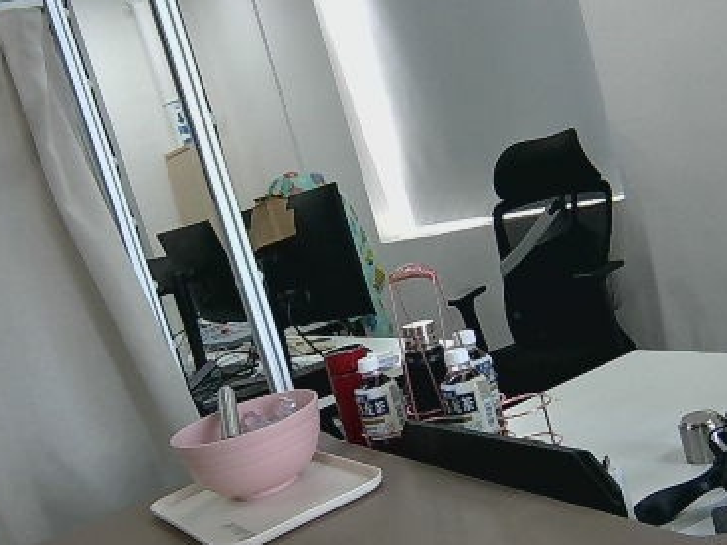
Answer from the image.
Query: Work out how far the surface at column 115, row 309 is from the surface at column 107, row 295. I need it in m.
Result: The distance is about 0.03 m.
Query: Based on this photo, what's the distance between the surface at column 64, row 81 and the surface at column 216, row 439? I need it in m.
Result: They're about 0.97 m apart.
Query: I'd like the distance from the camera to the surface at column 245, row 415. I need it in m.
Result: Roughly 1.27 m.
